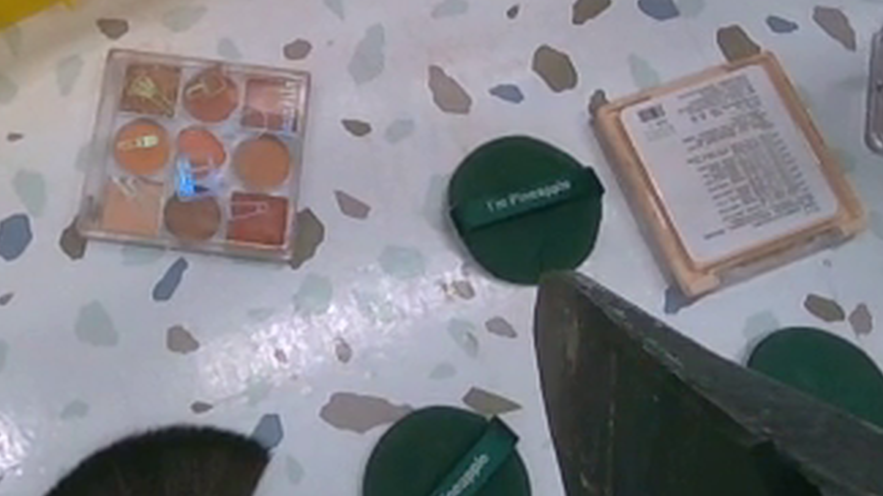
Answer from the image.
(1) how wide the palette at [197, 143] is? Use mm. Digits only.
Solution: 69
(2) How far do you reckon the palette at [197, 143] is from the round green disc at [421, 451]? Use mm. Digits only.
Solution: 122
